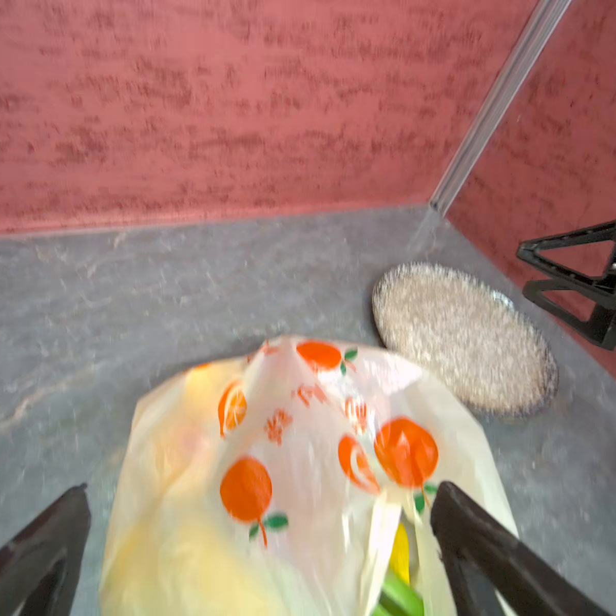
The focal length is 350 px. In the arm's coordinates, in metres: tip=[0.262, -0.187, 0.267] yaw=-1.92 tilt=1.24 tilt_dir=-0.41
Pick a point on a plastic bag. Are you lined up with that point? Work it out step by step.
Plastic bag: pixel (289, 445)
Going straight down, the gripper lands at: (212, 591)
Error right in the picture ≈ 0.047 m
Error up in the picture ≈ 0.080 m
Picture right, in the arm's axes = (cos(yaw), sin(yaw)) = (cos(-1.92), sin(-1.92)) = (-0.342, -0.940)
Picture up, in the arm's axes = (-sin(yaw), cos(yaw)) = (0.940, -0.342)
Move = error right × picture right + error up × picture up = 0.047 × (-0.342, -0.940) + 0.080 × (0.940, -0.342) = (0.059, -0.072) m
New position = tip + move = (0.262, -0.187) + (0.059, -0.072) = (0.321, -0.259) m
Length of the move = √(0.059² + (-0.072)²) = 0.093 m
Lined up (within 0.02 m)? 0.093 ≥ 0.02, so no
